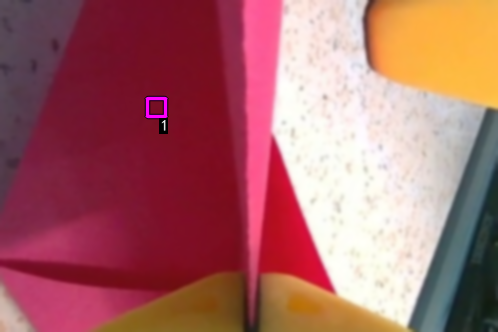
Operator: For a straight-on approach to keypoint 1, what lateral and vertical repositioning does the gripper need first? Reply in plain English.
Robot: The move is 18 millimetres to the left and 22 millimetres up.
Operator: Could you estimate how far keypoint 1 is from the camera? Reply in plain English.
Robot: That's 105 millimetres.
